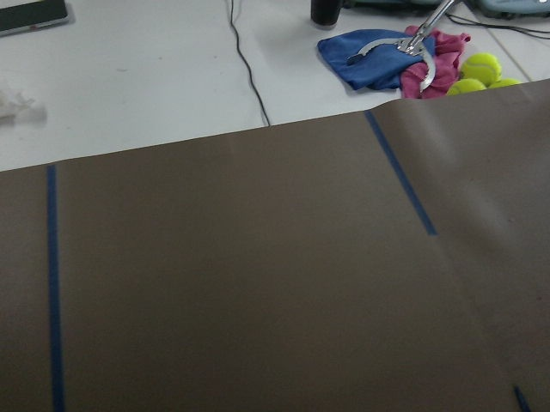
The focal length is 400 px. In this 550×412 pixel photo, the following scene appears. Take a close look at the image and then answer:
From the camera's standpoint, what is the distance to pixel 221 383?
1.173 ft

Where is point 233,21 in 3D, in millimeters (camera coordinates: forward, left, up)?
(804, 85, 377)

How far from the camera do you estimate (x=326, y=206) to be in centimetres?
46.5

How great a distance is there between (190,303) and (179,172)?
0.539ft

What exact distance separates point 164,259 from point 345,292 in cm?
19.1

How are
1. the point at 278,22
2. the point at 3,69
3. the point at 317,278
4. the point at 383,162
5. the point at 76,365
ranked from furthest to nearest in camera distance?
the point at 278,22 > the point at 3,69 > the point at 383,162 > the point at 317,278 > the point at 76,365

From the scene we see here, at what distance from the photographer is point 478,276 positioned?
42.8 cm

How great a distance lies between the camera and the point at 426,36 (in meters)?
0.75

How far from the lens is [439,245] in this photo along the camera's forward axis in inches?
17.55

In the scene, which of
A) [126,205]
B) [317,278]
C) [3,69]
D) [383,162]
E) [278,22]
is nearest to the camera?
[317,278]

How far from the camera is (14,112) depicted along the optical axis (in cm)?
64.3

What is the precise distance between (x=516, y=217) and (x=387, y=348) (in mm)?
235

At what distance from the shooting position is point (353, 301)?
1.330ft

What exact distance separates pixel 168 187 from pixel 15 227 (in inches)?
6.53

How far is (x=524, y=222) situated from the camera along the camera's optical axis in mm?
468

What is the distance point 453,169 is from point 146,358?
16.31 inches

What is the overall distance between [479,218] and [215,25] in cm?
61.2

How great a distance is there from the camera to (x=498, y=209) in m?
0.48

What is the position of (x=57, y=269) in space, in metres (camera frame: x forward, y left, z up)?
(0.405, 0.221, -0.063)

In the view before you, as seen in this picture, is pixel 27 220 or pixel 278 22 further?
pixel 278 22

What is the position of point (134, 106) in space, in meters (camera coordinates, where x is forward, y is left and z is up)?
(0.667, 0.235, 0.169)

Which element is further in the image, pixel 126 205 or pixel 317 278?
pixel 126 205

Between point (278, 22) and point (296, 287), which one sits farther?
point (278, 22)
